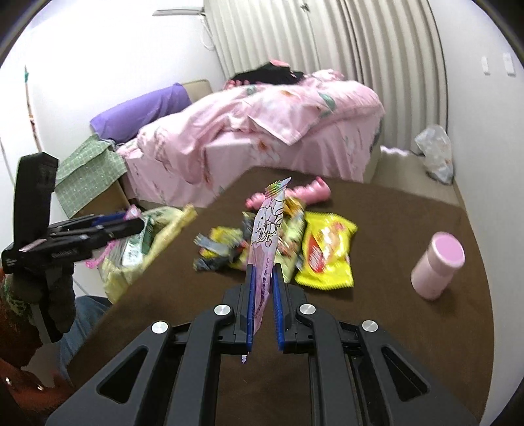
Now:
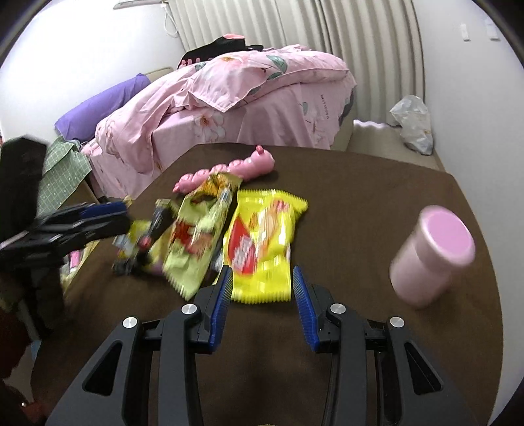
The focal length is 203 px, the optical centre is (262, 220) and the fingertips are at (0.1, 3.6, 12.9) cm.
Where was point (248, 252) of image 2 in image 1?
[319, 257]
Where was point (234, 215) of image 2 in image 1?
[307, 231]
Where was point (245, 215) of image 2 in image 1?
[314, 231]
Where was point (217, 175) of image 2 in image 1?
[292, 199]
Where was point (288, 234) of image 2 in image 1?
[345, 247]
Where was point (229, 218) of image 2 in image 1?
[303, 232]
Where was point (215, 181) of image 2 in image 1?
[289, 204]
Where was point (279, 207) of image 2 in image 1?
[338, 228]
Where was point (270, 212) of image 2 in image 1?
[331, 230]
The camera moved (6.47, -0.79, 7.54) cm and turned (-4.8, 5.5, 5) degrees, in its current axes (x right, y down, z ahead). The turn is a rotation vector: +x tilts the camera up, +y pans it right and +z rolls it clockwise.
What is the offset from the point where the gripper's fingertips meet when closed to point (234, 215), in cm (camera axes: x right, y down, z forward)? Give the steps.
Same point in image 1: (307, 231)
Lens distortion: small
Corrected for the turn = (307, 231) rotated by (4.8, -5.5, -5) degrees = (287, 211)
Disparity in x = 287 - 234 = 53 px
Pixels from centre = 287 - 262 = 25 px
Depth = (focal length * move right - pixels from centre * move ahead) / disparity = (203 * 6.47 - 25 * 7.54) / 53 = (1313.41 - 188.5) / 53 = 1124.91 / 53 = 21.2 cm
Right of the camera = (x - centre x) * depth / focal length = (234 - 262) * 21.2 / 203 = -2.9 cm
Down from the camera = (y - centre y) * depth / focal length = (215 - 220) * 21.2 / 203 = -0.5 cm
From the fingertips = (right, down, depth) - fingertips = (-2.9, -0.5, 21.2) - (0.1, 3.6, 12.9) = (-3.0, -4.1, 8.3) cm
Between the fingers? no
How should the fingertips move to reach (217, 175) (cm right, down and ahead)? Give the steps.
Same point in image 1: (292, 199)
Lens distortion: small
Corrected for the turn = (292, 199) rotated by (4.8, -5.5, -5) degrees = (270, 180)
Disparity in x = 270 - 217 = 53 px
Pixels from centre = 270 - 262 = 8 px
Depth = (focal length * move right - pixels from centre * move ahead) / disparity = (203 * 6.47 - 8 * 7.54) / 53 = (1313.41 - 60.32) / 53 = 1253.09 / 53 = 23.6 cm
Right of the camera ~ -5.3 cm
Down from the camera ~ -5.4 cm
From the fingertips = (right, down, depth) - fingertips = (-5.3, -5.4, 23.6) - (0.1, 3.6, 12.9) = (-5.4, -9.0, 10.7) cm
Between the fingers? no
